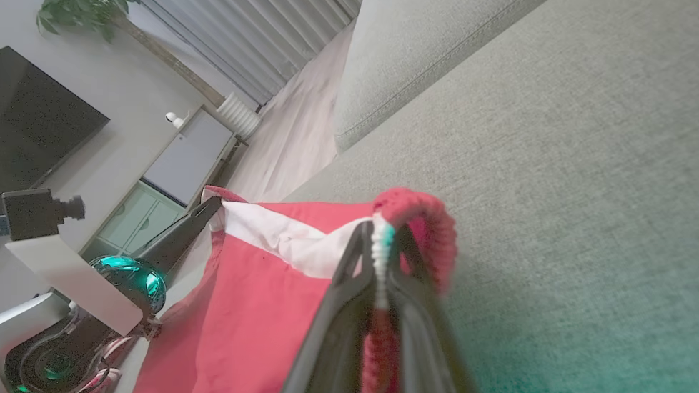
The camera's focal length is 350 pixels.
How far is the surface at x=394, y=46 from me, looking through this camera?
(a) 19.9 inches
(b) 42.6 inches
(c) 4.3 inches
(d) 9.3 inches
(a) 19.9 inches

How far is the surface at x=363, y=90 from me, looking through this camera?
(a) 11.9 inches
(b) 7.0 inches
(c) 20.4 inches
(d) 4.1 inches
(c) 20.4 inches

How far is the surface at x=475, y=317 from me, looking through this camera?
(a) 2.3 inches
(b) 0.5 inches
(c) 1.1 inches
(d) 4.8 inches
(d) 4.8 inches

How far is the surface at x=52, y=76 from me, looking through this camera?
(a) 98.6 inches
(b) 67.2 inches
(a) 98.6 inches

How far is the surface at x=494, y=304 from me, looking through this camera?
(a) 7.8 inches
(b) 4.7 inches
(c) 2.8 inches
(b) 4.7 inches

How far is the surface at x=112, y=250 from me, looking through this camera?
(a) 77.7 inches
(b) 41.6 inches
(a) 77.7 inches

